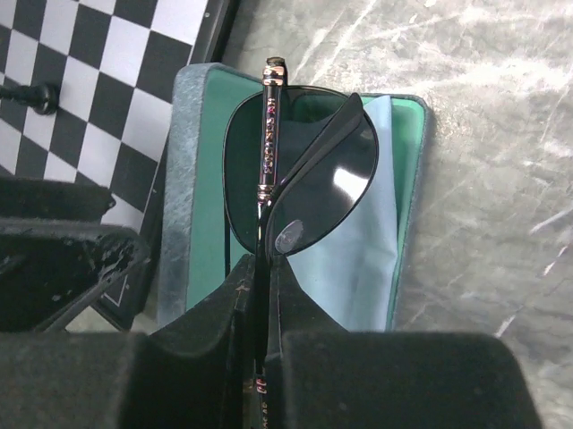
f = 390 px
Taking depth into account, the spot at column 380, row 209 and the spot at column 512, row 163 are 6.0 centimeters apart.
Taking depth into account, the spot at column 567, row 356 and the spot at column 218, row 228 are 15.9 centimeters apart.
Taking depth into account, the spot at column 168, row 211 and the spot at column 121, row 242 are 2.9 centimeters apart.
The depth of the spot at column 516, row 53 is 16.6 centimeters.
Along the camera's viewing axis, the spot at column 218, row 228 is 16.2 centimeters out.
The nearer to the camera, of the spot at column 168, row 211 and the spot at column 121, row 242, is the spot at column 121, row 242.
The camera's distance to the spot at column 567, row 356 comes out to 16.8 centimeters.
